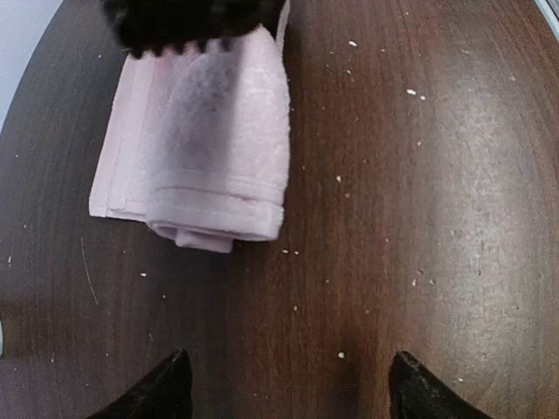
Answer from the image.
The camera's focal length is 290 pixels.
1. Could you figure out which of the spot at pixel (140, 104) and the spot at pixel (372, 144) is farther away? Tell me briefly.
That's the spot at pixel (140, 104).
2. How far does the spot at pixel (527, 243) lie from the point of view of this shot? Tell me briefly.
Depth: 4.4 inches.
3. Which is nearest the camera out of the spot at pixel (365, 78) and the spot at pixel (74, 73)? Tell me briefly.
The spot at pixel (365, 78).
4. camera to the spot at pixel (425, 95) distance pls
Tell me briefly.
Approximately 5.5 inches.
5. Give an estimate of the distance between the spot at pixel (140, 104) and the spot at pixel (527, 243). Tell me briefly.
10.5 inches
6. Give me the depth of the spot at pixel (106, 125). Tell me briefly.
Looks like 8.2 inches.
